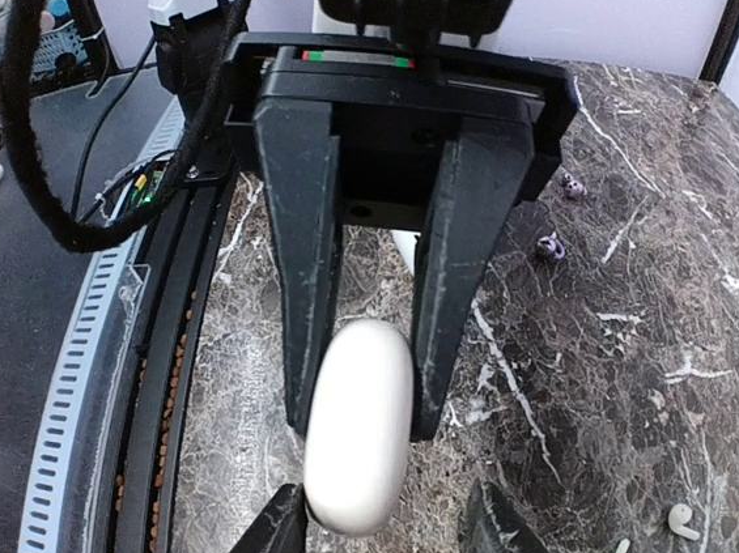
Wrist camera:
fingertips to the white stemmed earbud located at (680, 514): 24 centimeters
